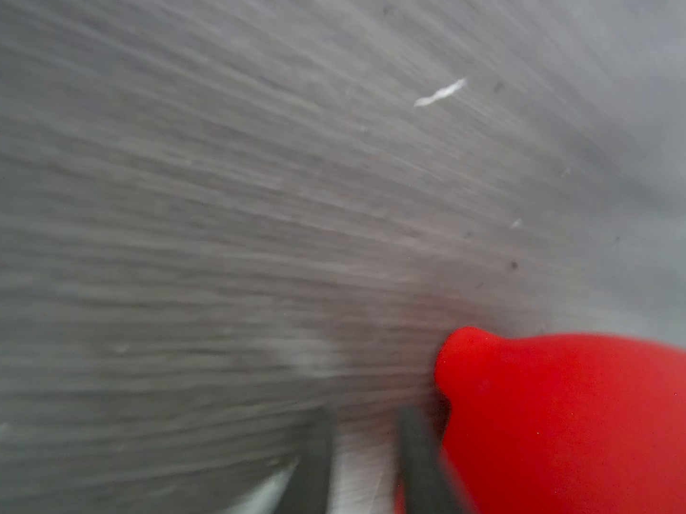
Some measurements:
- Which has the larger distance to the camera, the spot at pixel (x=675, y=71) or the spot at pixel (x=41, y=271)? Tell me briefly.
- the spot at pixel (x=675, y=71)
- Which has the larger distance to the camera, the spot at pixel (x=29, y=330) or the spot at pixel (x=296, y=428)? Tell me briefly.
- the spot at pixel (x=296, y=428)
- What's the camera depth reading for the spot at pixel (x=149, y=125)? Tell me briefly.
- Roughly 0.068 m from the viewpoint.
- What distance separates the spot at pixel (x=41, y=271) from the spot at pixel (x=239, y=321)? Tell me briefly.
- Best guess: 0.039 m.
- What's the distance from my viewpoint to the spot at pixel (x=191, y=506)? Tell me briefly.
- 0.083 m or so.
